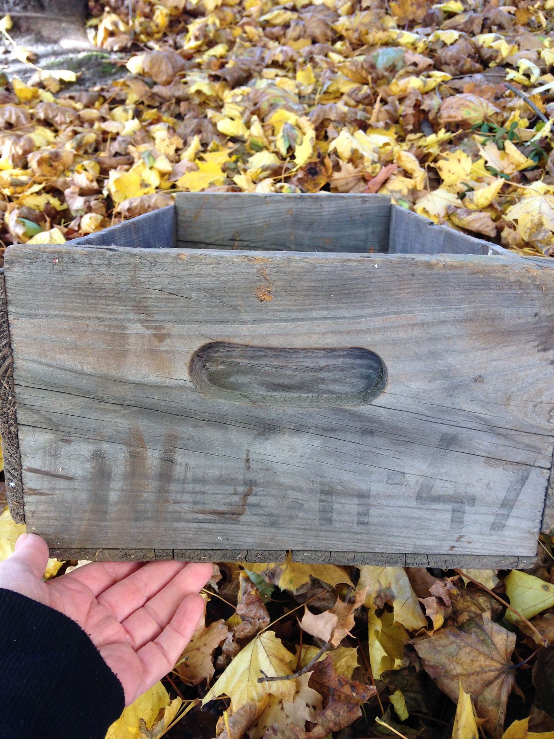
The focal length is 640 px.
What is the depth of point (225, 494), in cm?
38.9
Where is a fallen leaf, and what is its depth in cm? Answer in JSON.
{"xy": [472, 666], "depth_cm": 39.5}
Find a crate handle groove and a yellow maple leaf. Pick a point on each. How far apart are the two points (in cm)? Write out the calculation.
Crate handle groove: pixel (288, 375), depth: about 37.6 cm
Yellow maple leaf: pixel (252, 669), depth: about 40.1 cm
Offset in the image plane: about 18.5 cm
Depth offset = 40.1 - 37.6 = 2.5 cm
Total distance = sqrt(offset in the image plane^2 + depth offset^2) = sqrt(18.5^2 + 2.5^2) = 18.7 cm
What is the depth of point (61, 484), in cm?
38.5
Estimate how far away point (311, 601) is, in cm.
45.6
